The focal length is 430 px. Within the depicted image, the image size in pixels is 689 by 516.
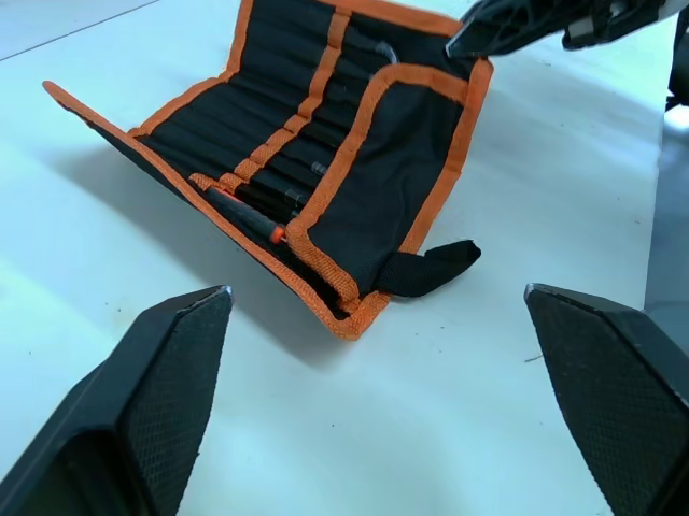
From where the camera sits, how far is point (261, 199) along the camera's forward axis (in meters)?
0.202

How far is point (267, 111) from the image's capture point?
0.241 m

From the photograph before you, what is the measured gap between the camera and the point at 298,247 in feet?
0.598

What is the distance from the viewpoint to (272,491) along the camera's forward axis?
0.425 feet

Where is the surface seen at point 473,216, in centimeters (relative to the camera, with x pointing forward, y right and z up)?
(21.4, 6.5, 2.1)

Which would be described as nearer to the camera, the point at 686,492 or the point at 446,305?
the point at 686,492

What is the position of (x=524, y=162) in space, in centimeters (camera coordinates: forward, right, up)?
(24.7, 10.6, 5.6)

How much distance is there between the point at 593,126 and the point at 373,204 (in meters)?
0.186

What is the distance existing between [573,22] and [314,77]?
0.460 feet

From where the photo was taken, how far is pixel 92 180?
19.3 centimetres

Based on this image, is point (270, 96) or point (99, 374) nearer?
point (99, 374)

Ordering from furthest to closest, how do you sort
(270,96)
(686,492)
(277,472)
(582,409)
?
(270,96) > (277,472) > (582,409) > (686,492)

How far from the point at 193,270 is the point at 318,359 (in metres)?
0.063

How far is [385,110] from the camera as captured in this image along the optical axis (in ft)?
0.755

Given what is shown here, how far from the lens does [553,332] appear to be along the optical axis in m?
0.090

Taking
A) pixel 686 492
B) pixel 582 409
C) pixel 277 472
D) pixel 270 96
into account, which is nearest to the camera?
pixel 686 492

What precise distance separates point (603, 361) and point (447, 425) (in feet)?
0.287

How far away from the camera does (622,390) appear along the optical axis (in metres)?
0.068

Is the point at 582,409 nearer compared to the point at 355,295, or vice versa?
the point at 582,409

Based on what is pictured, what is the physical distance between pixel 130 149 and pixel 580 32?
0.230 metres

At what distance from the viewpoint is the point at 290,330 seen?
16.3 centimetres

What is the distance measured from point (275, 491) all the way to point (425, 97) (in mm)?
200

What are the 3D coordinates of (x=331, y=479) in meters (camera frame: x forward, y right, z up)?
(0.134, -0.004, -0.071)
